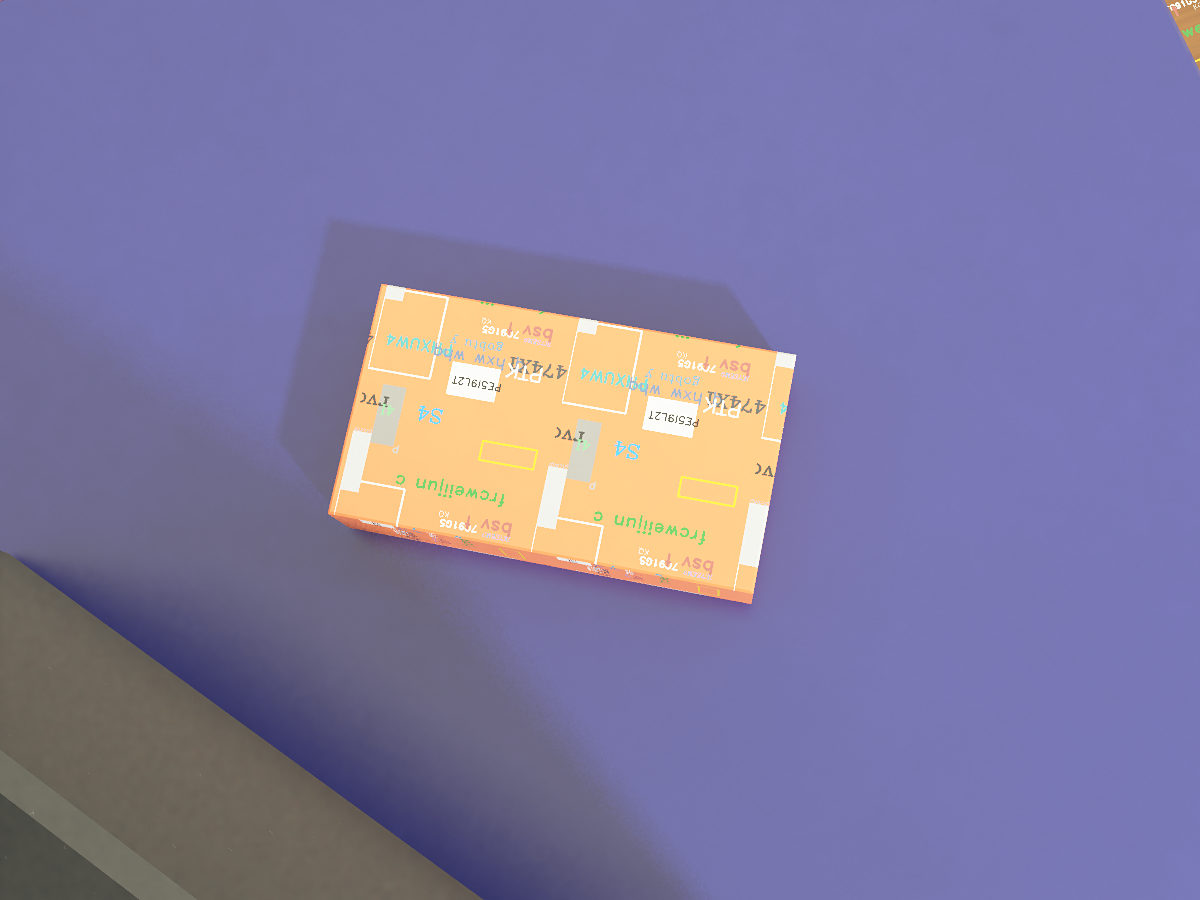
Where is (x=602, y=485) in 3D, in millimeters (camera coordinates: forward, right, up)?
(511, 1, -12)

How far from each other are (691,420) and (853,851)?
0.491 feet

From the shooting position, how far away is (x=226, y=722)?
516 millimetres

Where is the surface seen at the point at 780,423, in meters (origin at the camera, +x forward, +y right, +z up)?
(0.510, 0.058, 0.009)

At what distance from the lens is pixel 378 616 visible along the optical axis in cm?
54.0

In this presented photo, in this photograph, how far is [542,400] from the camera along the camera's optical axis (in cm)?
51.8

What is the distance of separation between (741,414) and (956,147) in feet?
0.437

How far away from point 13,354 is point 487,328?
0.180 m

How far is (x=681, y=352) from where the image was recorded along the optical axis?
518 mm

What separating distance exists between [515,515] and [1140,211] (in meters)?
0.242

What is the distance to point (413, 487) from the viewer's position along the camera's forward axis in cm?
51.5

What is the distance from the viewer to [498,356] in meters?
0.522

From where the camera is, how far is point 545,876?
0.518 m

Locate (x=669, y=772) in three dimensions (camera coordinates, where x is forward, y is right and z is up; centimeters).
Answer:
(52.2, 2.3, -10.7)

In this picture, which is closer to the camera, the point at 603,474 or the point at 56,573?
the point at 603,474

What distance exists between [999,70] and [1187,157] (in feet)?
0.236

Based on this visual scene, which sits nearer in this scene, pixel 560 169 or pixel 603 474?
pixel 603 474

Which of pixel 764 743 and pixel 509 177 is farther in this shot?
pixel 509 177

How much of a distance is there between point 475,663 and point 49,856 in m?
0.156

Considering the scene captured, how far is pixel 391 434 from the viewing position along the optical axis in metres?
0.520

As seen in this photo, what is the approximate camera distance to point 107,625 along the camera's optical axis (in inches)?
21.44
